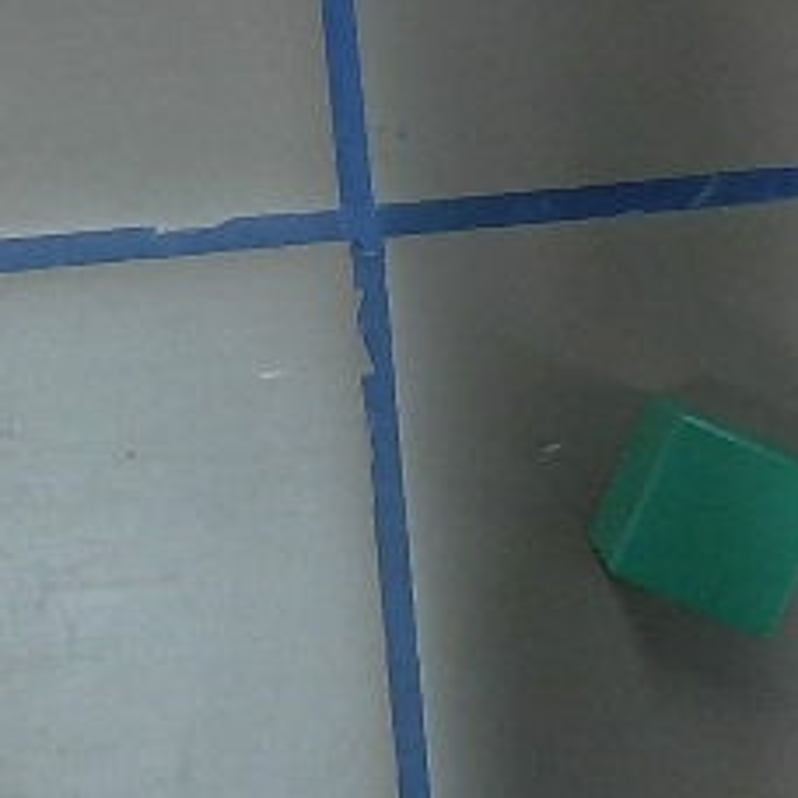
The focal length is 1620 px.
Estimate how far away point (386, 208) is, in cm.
49.0
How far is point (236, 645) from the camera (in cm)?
50.7
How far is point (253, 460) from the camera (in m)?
0.500
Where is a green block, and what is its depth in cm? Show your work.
Location: (708, 523)
Edge pixels: (675, 600), (747, 437)
Size in pixels = √((747 − 675)² + (600 − 437)²) = 178 px
Real size ≈ 4.9 cm
Depth = focal length × real size / size in pixels = 1620 × 4.9 / 178 = 44.6 cm
